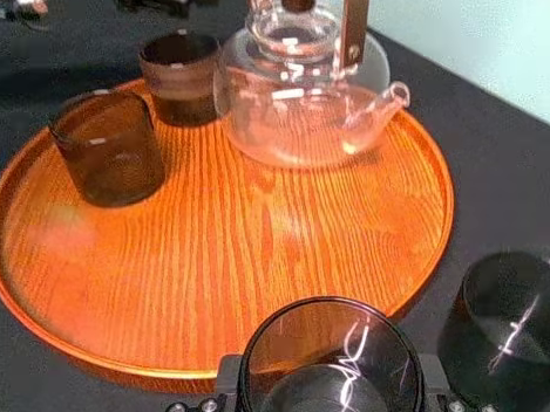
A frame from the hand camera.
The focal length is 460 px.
Give me the depth of the point at <409, 393>.
Roughly 16.6 centimetres from the viewpoint.
Give me the depth of the point at <12, 366>.
Roughly 26.2 centimetres from the viewpoint.
Give me the depth of the point at <266, 219>.
Roughly 33.6 centimetres from the viewpoint.
Give me the depth of the point at <468, 335>.
Roughly 21.5 centimetres from the viewpoint.
